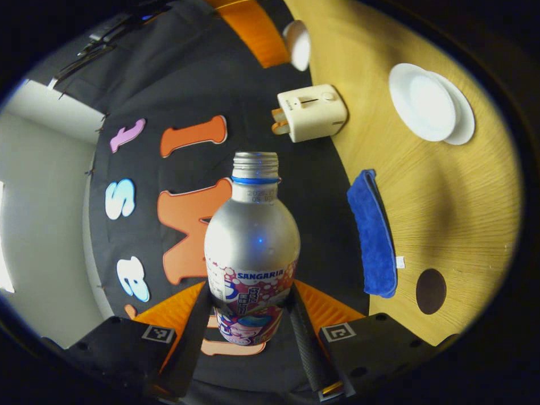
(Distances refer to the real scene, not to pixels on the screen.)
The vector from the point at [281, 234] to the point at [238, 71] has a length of 0.83 meters.
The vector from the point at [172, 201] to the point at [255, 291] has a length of 0.61 meters.
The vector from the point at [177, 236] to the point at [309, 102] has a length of 0.64 meters.
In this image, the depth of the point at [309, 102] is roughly 0.39 meters.
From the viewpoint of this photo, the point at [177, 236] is 0.58 meters away.
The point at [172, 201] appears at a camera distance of 0.60 meters.
